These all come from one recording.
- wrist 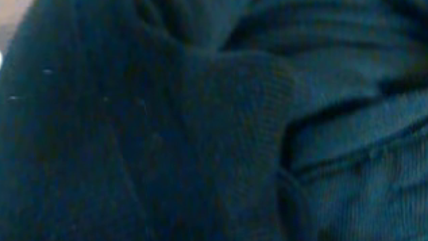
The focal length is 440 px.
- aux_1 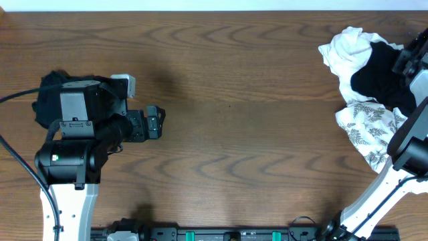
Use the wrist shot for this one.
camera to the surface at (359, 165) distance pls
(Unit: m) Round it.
0.13

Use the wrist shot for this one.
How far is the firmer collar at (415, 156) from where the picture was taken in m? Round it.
0.13

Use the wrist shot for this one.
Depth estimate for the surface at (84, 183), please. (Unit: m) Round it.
0.06

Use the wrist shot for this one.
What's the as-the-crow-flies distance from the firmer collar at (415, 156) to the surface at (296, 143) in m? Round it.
0.03

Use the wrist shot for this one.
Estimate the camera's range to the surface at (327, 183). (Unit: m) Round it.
0.13

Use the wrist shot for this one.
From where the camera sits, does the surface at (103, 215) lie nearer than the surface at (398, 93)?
Yes

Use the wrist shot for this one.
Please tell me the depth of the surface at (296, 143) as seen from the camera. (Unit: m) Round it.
0.13

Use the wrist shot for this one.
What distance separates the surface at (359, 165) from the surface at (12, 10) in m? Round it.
0.15

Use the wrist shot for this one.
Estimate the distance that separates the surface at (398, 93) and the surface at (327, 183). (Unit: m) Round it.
0.04

